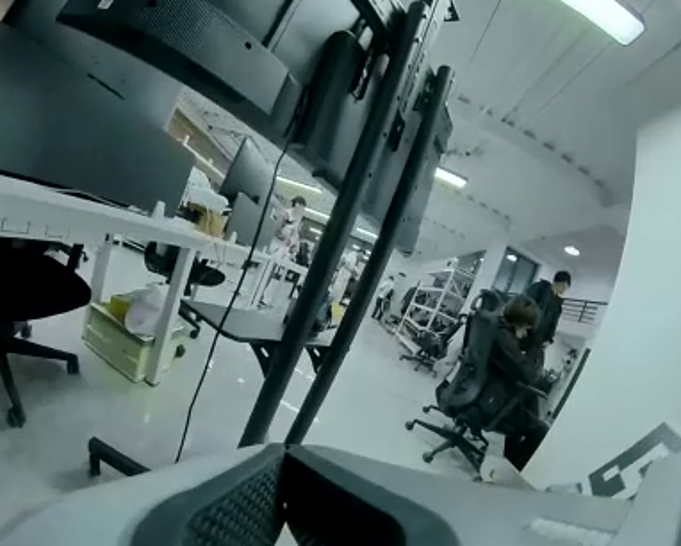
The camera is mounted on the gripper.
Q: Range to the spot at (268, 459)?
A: Depth: 3.1 inches.
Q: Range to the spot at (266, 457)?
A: Depth: 3.2 inches.
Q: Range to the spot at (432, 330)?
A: Depth: 175.0 inches.
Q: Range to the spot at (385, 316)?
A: Depth: 188.4 inches.
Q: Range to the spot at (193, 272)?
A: Depth: 62.5 inches.
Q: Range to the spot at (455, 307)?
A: Depth: 179.8 inches.
